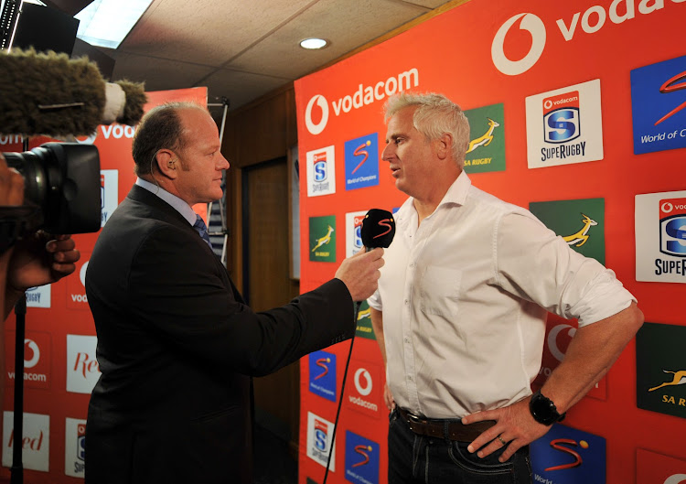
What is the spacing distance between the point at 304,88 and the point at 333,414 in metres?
1.74

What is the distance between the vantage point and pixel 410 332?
58.9 inches

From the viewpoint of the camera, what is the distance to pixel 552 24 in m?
1.58

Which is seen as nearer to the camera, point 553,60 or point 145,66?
point 553,60

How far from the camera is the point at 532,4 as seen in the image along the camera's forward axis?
5.36ft

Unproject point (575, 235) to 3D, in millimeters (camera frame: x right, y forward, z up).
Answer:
(718, 1531, 20)

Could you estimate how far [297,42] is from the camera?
3.22 metres

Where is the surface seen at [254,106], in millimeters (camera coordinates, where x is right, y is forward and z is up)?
(-803, 4516, 1231)

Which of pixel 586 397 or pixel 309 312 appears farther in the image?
pixel 586 397

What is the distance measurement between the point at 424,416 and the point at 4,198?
1188 mm

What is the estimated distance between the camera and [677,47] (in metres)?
1.30

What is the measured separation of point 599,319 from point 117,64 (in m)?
3.54

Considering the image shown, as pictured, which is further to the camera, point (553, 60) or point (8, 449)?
point (8, 449)

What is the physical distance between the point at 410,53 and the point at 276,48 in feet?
4.92

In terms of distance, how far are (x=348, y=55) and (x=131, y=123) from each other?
114 inches

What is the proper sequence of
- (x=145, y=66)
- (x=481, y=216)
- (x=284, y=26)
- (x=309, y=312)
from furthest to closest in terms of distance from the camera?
(x=145, y=66)
(x=284, y=26)
(x=481, y=216)
(x=309, y=312)

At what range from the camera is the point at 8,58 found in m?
0.62

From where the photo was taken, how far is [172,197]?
1.33 m

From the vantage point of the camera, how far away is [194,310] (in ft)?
3.58

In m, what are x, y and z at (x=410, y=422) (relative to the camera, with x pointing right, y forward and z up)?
(0.20, 1.47, -0.53)

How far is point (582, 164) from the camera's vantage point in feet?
4.96

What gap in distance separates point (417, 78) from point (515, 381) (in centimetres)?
129

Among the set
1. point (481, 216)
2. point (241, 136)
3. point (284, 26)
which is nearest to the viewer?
point (481, 216)
